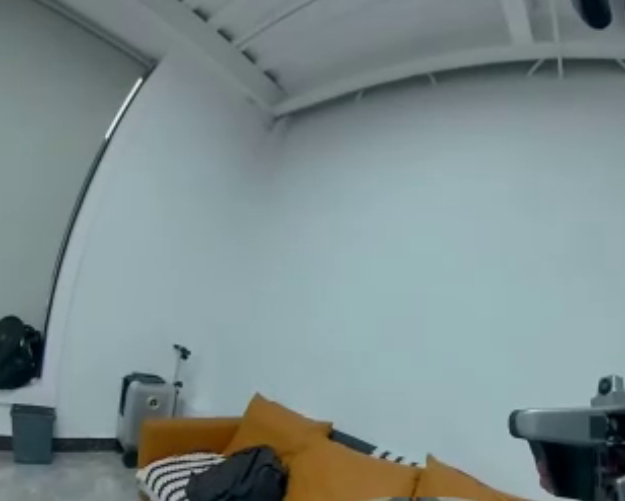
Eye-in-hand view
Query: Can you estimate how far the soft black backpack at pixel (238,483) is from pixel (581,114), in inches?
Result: 87 inches.
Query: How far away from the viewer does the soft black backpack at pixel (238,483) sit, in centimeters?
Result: 89 centimeters.
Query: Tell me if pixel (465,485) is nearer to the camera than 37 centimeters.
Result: Nope.
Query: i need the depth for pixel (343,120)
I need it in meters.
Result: 2.29 meters.
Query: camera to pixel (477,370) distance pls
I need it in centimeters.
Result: 102 centimeters.
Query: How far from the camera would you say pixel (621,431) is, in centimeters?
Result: 14 centimeters.
